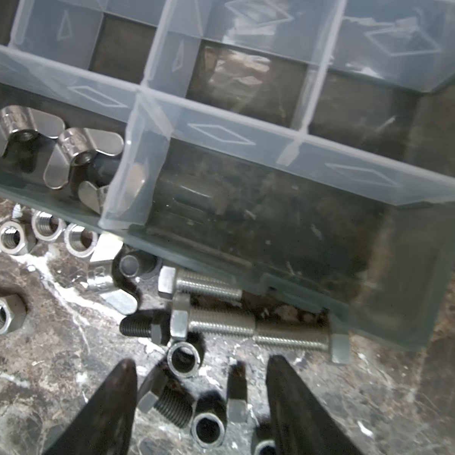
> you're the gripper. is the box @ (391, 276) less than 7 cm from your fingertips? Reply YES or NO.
NO
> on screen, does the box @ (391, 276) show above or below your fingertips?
above
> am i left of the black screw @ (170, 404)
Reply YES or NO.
NO
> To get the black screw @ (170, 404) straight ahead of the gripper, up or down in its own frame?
down
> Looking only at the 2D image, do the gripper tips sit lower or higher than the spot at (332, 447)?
higher
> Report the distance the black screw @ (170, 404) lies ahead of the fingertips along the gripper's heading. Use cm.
about 3.0 cm
